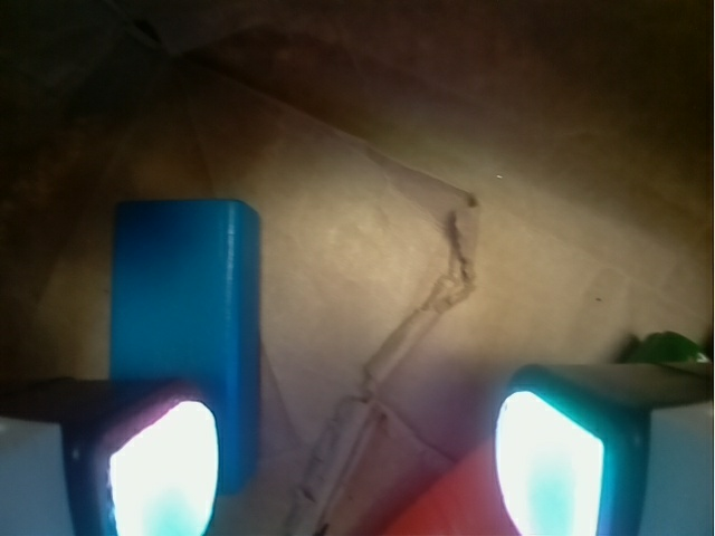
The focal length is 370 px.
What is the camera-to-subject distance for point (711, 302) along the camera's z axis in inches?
3.87

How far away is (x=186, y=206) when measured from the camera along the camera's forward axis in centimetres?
9.7

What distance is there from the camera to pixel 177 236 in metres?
0.097

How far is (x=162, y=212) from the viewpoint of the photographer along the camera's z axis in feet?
0.319

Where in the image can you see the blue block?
(183, 324)

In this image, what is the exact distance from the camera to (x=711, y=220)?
101 mm
